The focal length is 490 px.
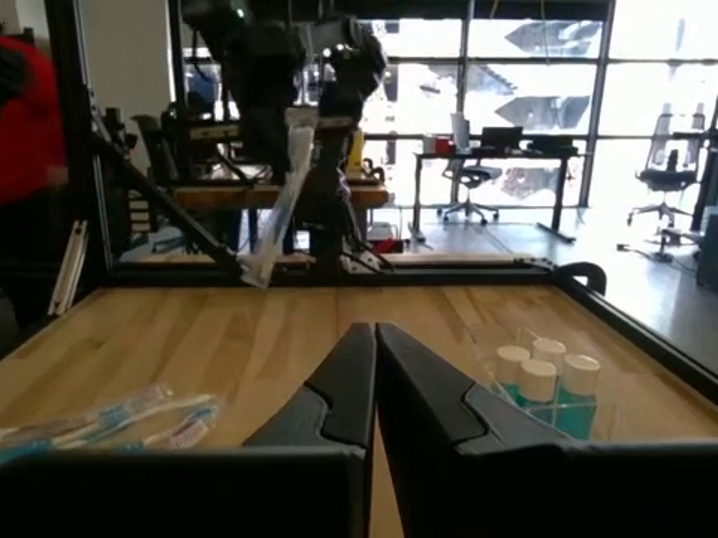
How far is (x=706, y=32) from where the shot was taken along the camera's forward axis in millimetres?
3952

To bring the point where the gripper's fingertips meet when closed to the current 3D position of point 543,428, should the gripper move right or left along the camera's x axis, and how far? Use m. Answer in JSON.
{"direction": "right", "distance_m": 0.018}

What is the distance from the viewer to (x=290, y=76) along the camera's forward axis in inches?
18.91

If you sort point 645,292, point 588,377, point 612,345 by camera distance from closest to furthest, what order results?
1. point 588,377
2. point 612,345
3. point 645,292

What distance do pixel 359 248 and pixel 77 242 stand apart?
1.420 ft

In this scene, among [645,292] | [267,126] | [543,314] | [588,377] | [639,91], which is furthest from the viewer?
[639,91]

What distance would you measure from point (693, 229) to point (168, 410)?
431.9 centimetres

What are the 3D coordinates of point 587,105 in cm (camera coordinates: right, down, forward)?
(201.4, -145.1, 435.4)

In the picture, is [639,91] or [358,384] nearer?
[358,384]

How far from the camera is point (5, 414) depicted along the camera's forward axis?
42.0cm

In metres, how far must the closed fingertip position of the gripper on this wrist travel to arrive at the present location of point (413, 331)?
0.512

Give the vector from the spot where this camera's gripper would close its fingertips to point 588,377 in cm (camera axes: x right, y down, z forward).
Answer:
(14.9, 5.6, 22.4)

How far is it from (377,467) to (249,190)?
1.424 metres

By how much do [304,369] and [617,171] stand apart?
14.941 feet

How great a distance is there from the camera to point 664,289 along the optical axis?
3142 mm

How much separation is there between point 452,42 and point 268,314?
4290 millimetres

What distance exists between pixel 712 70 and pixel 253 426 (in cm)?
493.2

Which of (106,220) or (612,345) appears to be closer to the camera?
(612,345)

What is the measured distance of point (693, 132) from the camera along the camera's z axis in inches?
151.85

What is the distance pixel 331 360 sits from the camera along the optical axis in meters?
0.083

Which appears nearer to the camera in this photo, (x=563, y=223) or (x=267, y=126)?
(x=267, y=126)

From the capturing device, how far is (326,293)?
0.729 metres

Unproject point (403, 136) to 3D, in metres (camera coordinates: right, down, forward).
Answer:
(0.393, -1.200, 4.407)

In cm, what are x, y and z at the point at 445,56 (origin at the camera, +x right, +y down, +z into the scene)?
(76.0, -189.7, 432.3)

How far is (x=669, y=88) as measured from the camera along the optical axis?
4.112m

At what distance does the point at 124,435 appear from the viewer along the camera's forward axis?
391mm

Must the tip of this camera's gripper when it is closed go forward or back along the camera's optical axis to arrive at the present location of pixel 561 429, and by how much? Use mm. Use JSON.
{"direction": "forward", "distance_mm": 230}
